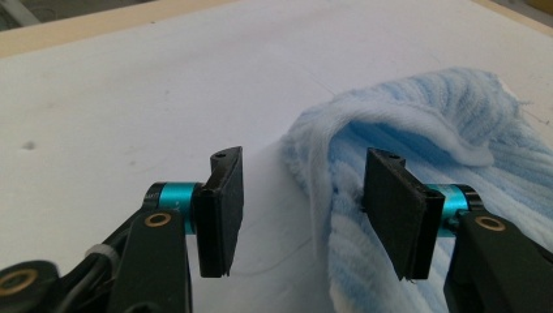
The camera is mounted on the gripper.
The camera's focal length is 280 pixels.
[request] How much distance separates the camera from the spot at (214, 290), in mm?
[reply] 127
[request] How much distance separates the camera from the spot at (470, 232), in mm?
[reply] 64
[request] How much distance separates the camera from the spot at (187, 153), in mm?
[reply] 171
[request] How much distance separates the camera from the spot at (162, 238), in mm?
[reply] 61
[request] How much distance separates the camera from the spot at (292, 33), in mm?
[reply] 273
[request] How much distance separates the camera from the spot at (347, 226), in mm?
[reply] 109
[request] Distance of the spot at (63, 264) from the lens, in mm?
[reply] 125
